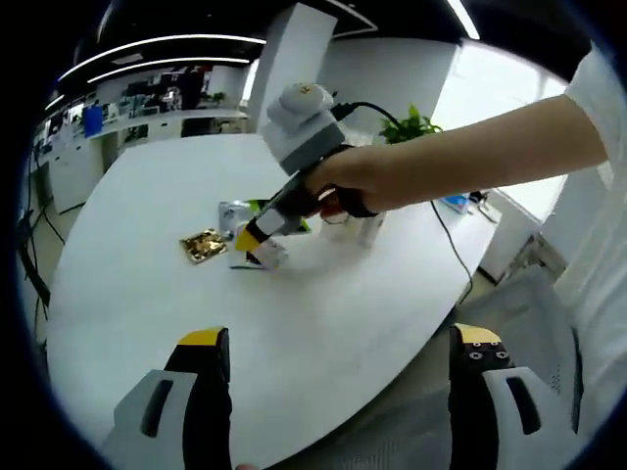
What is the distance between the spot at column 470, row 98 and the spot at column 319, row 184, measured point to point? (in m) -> Estimated: 2.533 m.
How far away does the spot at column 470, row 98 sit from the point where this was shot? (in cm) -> 150.2 cm, roughly.
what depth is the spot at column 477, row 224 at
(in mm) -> It's about 745 mm away.
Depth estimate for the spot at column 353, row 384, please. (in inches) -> Depth: 6.8 in.
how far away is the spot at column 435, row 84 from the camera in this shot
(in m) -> The depth is 1.703 m.
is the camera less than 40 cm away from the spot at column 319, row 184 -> Yep
